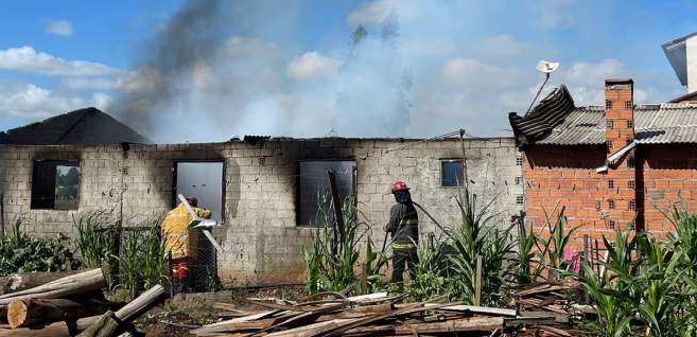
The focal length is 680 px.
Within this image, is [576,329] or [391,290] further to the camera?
[391,290]

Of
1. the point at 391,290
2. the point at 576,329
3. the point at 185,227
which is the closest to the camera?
the point at 576,329

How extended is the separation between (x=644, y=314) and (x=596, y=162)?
5.61 metres

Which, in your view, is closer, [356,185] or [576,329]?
[576,329]

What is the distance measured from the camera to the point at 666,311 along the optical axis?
5.29 metres

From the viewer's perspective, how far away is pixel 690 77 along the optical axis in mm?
23848

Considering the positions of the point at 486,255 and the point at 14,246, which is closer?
the point at 486,255

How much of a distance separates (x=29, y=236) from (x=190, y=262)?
10.1 feet

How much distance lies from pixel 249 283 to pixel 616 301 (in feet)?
27.4

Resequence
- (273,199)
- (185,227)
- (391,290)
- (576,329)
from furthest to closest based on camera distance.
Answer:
(273,199) → (185,227) → (391,290) → (576,329)

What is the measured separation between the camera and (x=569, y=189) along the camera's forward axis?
1061cm

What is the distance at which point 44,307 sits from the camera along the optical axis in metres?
6.00

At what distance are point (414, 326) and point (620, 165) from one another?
6114 mm

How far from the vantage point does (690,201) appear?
10.1 metres

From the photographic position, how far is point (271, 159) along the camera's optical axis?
41.8ft

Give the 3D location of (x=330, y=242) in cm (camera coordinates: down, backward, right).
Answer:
(92, -855, -23)

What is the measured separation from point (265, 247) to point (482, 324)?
7.71m

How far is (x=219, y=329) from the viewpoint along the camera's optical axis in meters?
5.99

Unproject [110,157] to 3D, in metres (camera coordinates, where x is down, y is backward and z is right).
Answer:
(-0.22, -13.55, -4.81)

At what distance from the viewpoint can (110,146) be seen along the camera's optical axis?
13.5m

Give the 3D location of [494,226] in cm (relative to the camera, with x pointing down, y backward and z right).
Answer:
(62, -736, 156)

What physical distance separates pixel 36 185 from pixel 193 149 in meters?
3.83

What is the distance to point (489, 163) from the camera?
11711mm
